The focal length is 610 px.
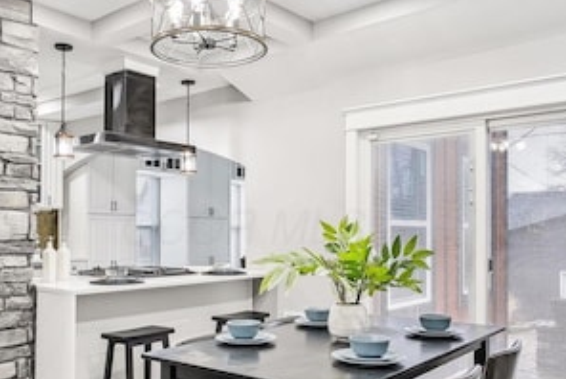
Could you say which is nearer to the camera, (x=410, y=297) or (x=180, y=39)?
(x=180, y=39)

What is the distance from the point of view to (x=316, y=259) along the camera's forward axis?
2728 millimetres

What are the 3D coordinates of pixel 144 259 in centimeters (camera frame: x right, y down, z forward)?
(-180, 91, 767)

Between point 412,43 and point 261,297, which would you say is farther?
point 261,297

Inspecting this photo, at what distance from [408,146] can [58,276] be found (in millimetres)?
2657

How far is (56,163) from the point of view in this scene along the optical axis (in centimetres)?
683

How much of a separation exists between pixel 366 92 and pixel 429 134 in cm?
58

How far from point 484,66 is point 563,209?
1.05 metres

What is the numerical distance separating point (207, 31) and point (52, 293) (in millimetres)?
2100

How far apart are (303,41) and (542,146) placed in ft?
5.77

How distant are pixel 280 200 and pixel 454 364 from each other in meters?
1.87

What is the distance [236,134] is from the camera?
18.0ft

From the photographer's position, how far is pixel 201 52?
2768mm

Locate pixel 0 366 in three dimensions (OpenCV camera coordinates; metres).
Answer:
(-1.73, 1.08, 3.54)

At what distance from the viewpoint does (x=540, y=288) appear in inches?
158

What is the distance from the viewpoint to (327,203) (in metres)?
4.83

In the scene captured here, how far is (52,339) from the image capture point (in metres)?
3.60

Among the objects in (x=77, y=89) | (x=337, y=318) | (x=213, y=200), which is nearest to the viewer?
(x=337, y=318)

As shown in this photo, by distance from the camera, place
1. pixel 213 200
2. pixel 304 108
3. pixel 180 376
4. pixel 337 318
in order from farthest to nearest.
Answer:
1. pixel 213 200
2. pixel 304 108
3. pixel 337 318
4. pixel 180 376

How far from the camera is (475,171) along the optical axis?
13.9 ft

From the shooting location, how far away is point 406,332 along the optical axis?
2906 millimetres

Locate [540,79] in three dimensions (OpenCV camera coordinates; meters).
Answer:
(1.58, -0.67, 3.91)

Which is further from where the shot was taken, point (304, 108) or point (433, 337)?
point (304, 108)
